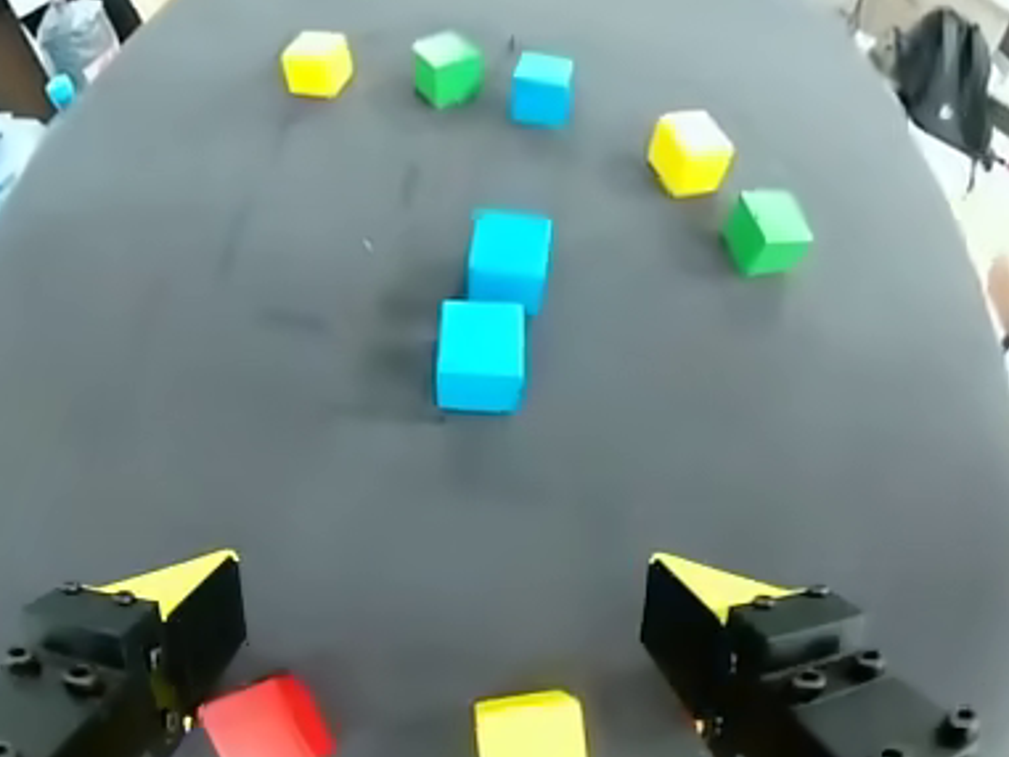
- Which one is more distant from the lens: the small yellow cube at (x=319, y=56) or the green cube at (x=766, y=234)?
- The small yellow cube is deeper.
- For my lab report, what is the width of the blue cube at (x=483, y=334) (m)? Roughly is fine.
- roughly 0.03 meters
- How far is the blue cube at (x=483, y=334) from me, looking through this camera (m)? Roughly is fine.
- Somewhere near 0.20 meters.
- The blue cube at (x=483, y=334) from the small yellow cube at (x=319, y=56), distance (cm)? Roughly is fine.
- My estimate is 21 centimeters.
